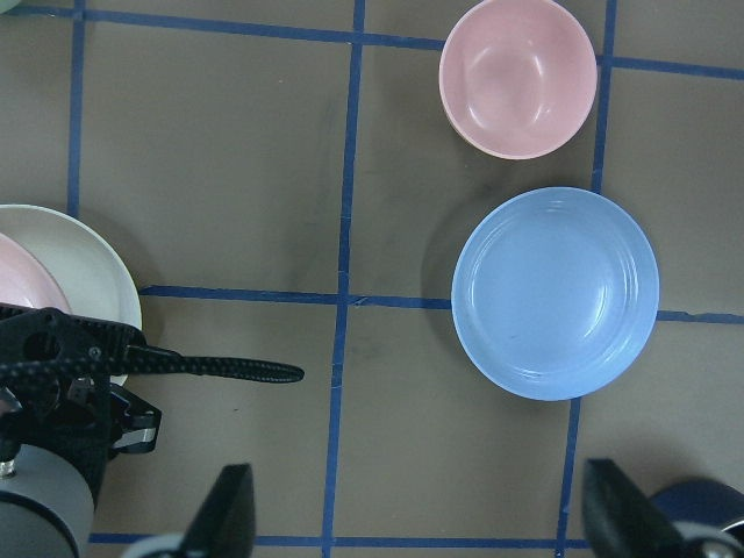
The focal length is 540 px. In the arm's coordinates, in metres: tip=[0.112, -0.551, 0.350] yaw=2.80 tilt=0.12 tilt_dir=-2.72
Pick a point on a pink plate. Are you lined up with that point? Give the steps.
Pink plate: at (517, 64)
Spot straight below the gripper: (355, 331)
Error right in the picture ~ 0.154 m
Error up in the picture ~ 0.245 m
Picture right, in the arm's axes = (cos(yaw), sin(yaw)) = (cos(2.80), sin(2.80)) = (-0.942, 0.335)
Picture up, in the arm's axes = (-sin(yaw), cos(yaw)) = (-0.335, -0.942)
Move = error right * picture right + error up * picture up = 0.154 * (-0.942, 0.335) + 0.245 * (-0.335, -0.942) = (-0.227, -0.179) m
Goal = tip + move = (0.112, -0.551) + (-0.227, -0.179) = (-0.115, -0.730) m
Distance to move = sqrt((-0.227)**2 + (-0.179)**2) = 0.289 m
Lined up (within 0.02 m)? 0.289 >= 0.02, so no
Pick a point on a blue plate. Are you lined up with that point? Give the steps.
Blue plate: at (556, 281)
Spot straight below the gripper: (355, 331)
Error right in the picture ~ 0.196 m
Error up in the picture ~ 0.042 m
Picture right, in the arm's axes = (cos(yaw), sin(yaw)) = (cos(2.80), sin(2.80)) = (-0.942, 0.335)
Picture up, in the arm's axes = (-sin(yaw), cos(yaw)) = (-0.335, -0.942)
Move = error right * picture right + error up * picture up = 0.196 * (-0.942, 0.335) + 0.042 * (-0.335, -0.942) = (-0.199, 0.026) m
Goal = tip + move = (0.112, -0.551) + (-0.199, 0.026) = (-0.087, -0.525) m
Distance to move = sqrt((-0.199)**2 + 0.026**2) = 0.201 m
Lined up (within 0.02 m)? 0.201 >= 0.02, so no
